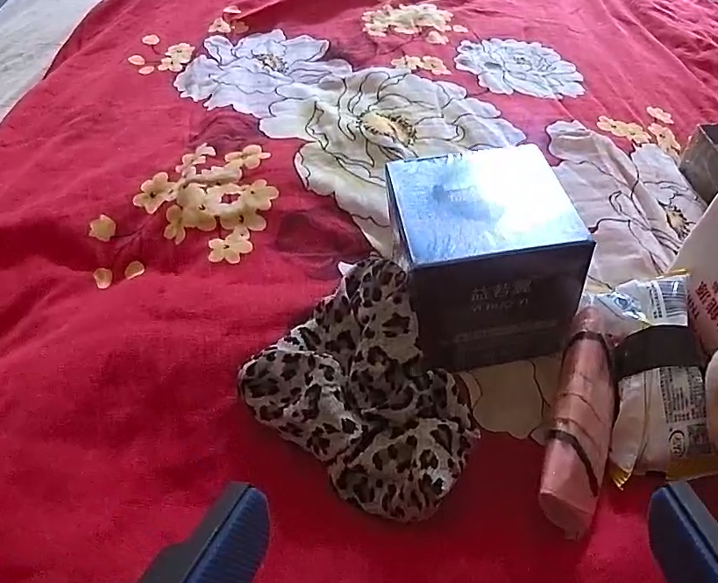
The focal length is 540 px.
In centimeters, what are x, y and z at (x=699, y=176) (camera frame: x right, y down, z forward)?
(23.1, -8.6, 31.5)

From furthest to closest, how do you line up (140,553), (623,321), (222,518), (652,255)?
1. (652,255)
2. (623,321)
3. (140,553)
4. (222,518)

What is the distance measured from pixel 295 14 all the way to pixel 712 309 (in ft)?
1.45

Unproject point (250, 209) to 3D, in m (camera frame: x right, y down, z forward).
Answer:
(-0.062, -0.046, 0.299)

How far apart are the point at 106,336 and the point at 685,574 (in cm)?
24.9

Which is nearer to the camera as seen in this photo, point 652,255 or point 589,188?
point 652,255

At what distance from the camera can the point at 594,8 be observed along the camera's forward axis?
1.666 ft

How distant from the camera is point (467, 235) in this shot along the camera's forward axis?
0.672ft

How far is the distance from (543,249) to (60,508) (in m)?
0.23

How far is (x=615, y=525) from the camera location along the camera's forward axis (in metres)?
0.19

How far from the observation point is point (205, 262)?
281 millimetres

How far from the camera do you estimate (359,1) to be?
1.582 feet

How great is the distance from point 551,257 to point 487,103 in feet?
0.69

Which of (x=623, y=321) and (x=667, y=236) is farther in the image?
(x=667, y=236)

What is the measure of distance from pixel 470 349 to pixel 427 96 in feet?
0.72

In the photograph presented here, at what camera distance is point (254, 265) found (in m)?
0.28

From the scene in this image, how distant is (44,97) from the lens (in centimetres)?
37.9

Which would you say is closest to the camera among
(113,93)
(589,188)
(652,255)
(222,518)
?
(222,518)

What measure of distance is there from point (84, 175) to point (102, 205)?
0.130 feet

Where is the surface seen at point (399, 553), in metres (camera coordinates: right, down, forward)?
(0.013, 0.099, 0.187)

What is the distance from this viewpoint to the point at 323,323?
232 mm

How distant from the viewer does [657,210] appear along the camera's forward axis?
0.953 ft

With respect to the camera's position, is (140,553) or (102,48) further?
(102,48)
